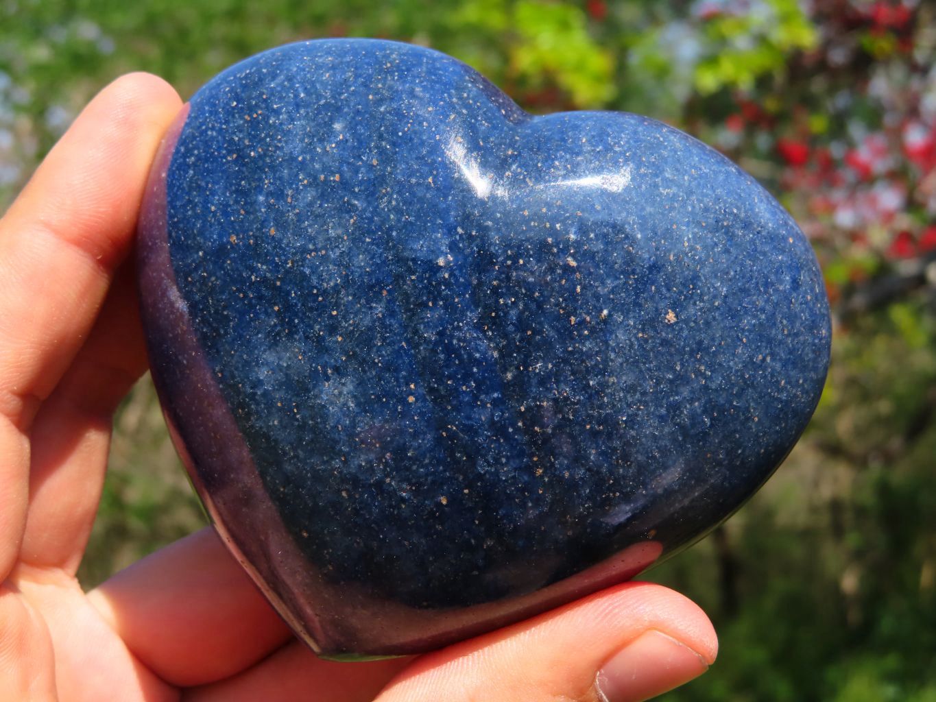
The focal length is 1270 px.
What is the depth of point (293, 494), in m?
0.176
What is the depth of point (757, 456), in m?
0.178
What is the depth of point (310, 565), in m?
0.179
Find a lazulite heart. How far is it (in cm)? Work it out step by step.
Position in the image: (462, 339)
Endpoints: (140, 273), (809, 414)
Size in the image = √((809 − 140)² + (414 − 273)²) = 684 px
Real size ≈ 9.4 cm
Depth = focal length × real size / size in the image = 1270 × 9.4 / 684 = 17.5 cm
